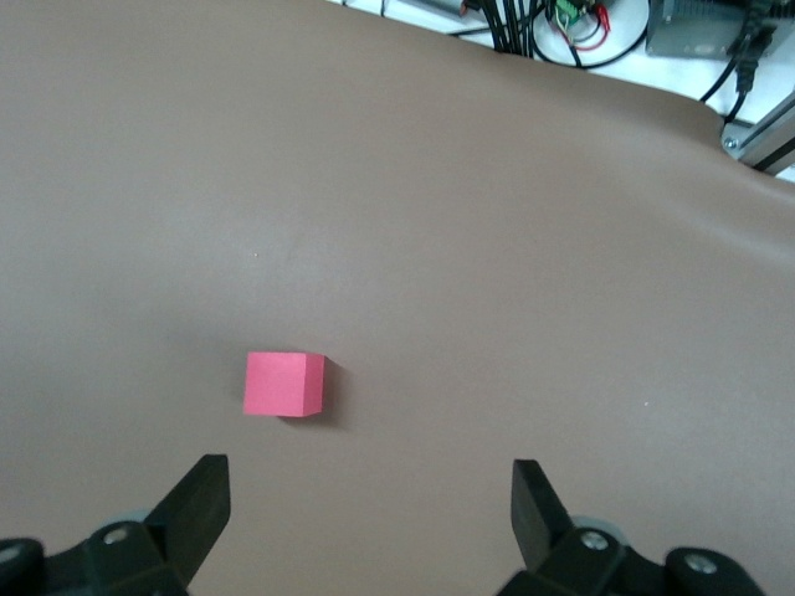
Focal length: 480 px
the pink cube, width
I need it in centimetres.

about 7.3 cm

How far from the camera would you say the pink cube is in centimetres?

about 45.2 cm

